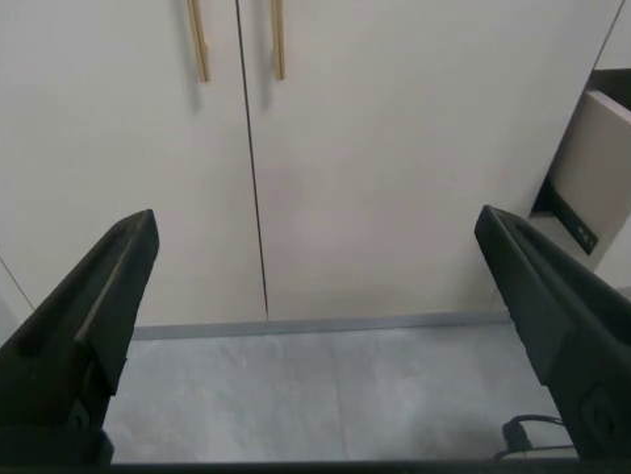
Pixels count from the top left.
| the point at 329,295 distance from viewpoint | 0.720 m. |
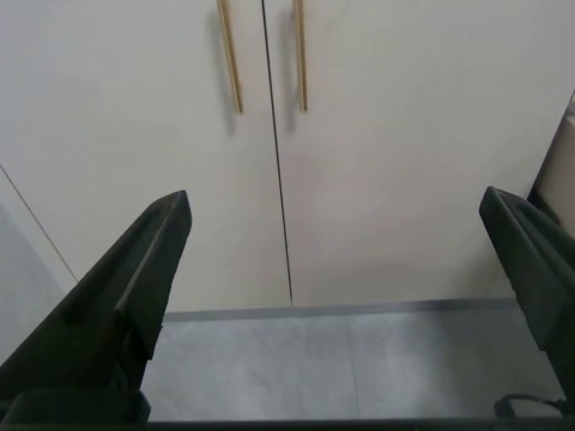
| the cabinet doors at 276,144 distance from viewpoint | 0.535 m. |
